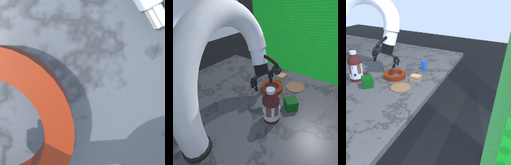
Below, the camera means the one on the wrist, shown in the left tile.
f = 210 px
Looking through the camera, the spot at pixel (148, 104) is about 16 cm away.
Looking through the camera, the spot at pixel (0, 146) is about 15 cm away.
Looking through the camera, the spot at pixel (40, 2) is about 14 cm away.
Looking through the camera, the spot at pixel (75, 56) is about 14 cm away.
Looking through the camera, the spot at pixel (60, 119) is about 13 cm away.
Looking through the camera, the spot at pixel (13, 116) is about 15 cm away.
